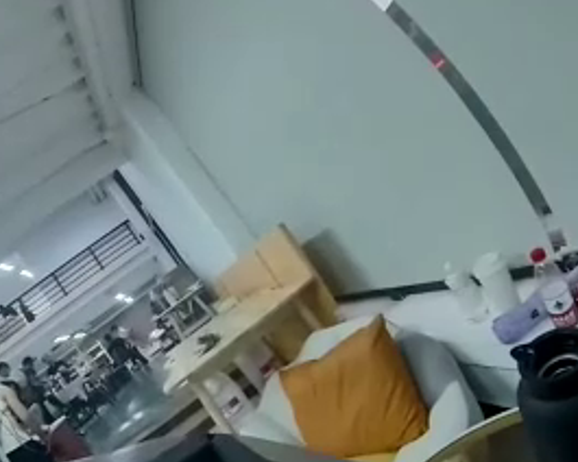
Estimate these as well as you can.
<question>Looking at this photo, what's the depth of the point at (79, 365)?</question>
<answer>~346.8 cm.</answer>
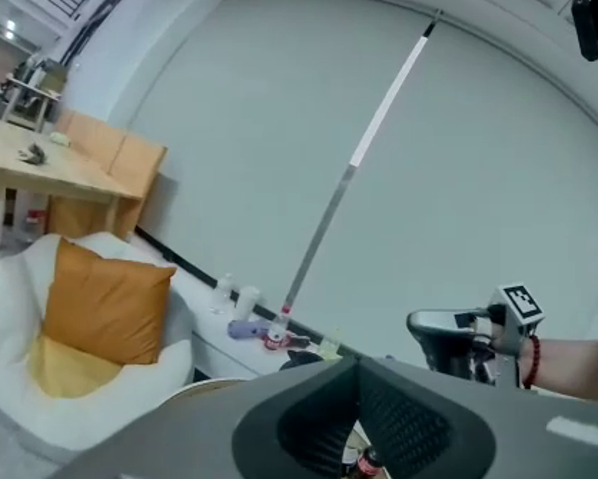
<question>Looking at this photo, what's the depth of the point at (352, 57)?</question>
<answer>~101.1 cm.</answer>
